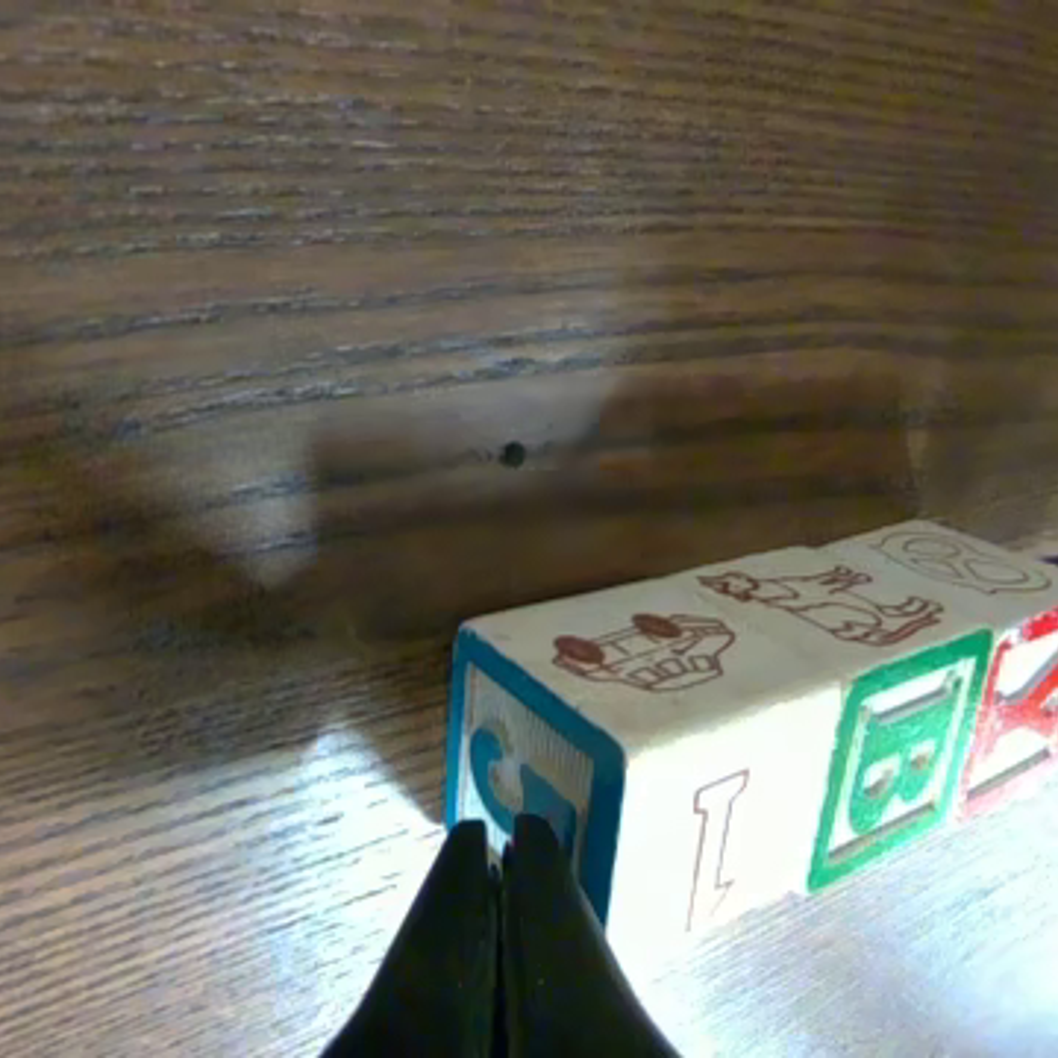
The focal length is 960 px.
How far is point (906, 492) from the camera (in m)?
0.151
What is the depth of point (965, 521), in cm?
16.3
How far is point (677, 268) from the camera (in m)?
0.110
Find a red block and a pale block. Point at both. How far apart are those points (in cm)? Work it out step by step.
Red block: at (1038, 697), depth ≈ 12.8 cm
Pale block: at (697, 794), depth ≈ 9.0 cm
Gap across the image ≈ 5.4 cm
Depth gap = 12.8 - 9.0 = 3.8 cm
Straight-line distance = √(gap across the image² + depth gap²) = √(5.4² + 3.8²) = 6.6 cm
